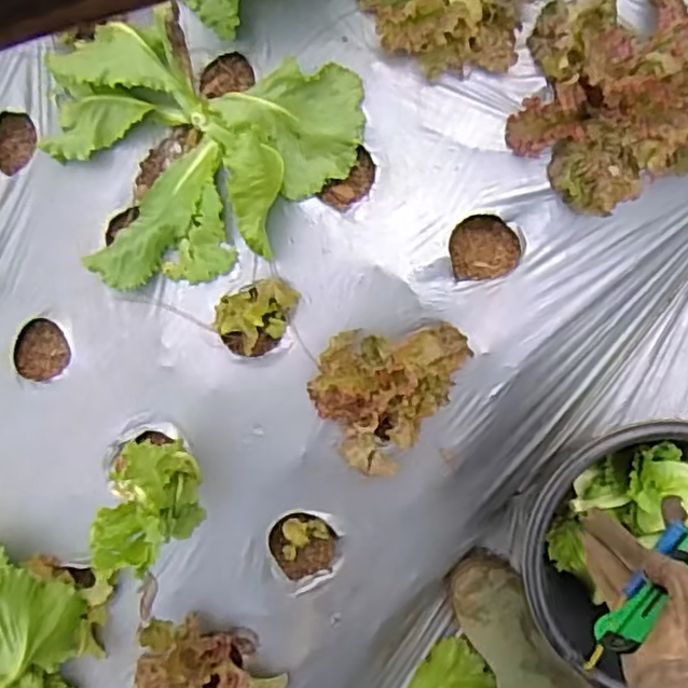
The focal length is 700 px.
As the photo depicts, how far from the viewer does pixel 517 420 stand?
81.8cm

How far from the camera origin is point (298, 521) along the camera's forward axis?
0.796m

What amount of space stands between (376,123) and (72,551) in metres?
0.598

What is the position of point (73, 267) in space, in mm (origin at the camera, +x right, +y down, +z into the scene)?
(-321, -90, 832)

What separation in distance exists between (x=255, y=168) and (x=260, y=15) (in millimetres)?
206

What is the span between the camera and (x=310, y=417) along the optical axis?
789 mm

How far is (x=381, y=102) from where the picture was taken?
0.751 m

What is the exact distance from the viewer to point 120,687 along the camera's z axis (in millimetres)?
810

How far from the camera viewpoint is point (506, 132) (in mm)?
743

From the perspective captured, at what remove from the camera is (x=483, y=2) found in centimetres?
70.8

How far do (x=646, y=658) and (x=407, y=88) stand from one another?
0.572 metres

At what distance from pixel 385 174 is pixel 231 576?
487mm

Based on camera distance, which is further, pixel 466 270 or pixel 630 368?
pixel 630 368

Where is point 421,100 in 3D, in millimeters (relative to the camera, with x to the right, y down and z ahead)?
(82, -258, 743)

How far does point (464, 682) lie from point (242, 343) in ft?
1.722

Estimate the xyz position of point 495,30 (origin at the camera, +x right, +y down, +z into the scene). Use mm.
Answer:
(155, -320, 715)

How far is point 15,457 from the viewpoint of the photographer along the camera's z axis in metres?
0.835

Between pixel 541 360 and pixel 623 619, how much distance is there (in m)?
0.326

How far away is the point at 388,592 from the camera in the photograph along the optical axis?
32.83 inches

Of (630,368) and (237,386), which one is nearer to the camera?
(237,386)
